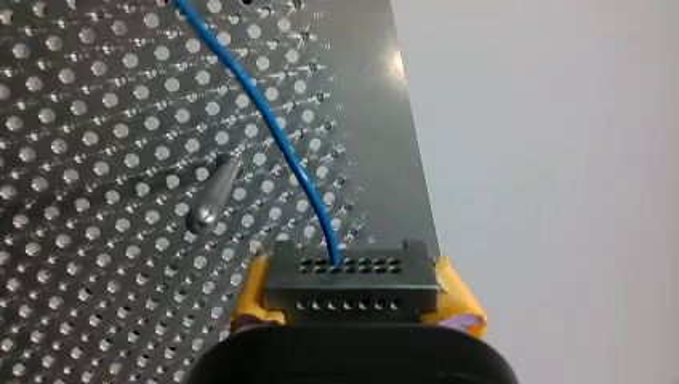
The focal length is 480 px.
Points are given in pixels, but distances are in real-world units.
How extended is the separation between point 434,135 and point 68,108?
0.813ft

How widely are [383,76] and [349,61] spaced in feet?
0.083

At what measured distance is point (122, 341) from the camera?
1.136 feet

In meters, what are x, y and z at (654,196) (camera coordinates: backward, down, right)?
(-0.405, -0.008, 0.261)

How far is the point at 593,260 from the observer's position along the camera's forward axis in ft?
1.335

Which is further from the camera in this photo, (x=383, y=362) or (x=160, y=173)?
(x=160, y=173)

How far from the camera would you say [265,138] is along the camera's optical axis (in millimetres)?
330

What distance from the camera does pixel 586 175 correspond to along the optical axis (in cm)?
38.8

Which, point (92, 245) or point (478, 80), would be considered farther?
point (478, 80)

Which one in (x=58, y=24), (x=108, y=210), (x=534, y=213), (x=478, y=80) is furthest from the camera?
(x=534, y=213)

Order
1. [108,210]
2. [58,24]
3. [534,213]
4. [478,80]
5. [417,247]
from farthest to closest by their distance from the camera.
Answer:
1. [534,213]
2. [478,80]
3. [108,210]
4. [58,24]
5. [417,247]

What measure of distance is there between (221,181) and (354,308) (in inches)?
5.81

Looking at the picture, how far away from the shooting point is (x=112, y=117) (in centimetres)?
31.2

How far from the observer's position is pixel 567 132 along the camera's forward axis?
37.7cm

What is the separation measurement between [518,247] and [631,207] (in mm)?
104

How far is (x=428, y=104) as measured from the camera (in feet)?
1.154

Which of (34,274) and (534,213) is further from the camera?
(534,213)

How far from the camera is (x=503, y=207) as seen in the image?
380mm

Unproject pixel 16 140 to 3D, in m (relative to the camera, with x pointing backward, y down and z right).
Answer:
(-0.307, -0.042, -0.206)

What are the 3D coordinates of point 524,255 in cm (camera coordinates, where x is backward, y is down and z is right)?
(-39.4, 4.0, 14.9)

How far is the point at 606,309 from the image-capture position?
420mm

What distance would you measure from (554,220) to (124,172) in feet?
1.070

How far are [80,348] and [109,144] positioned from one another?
14.7cm
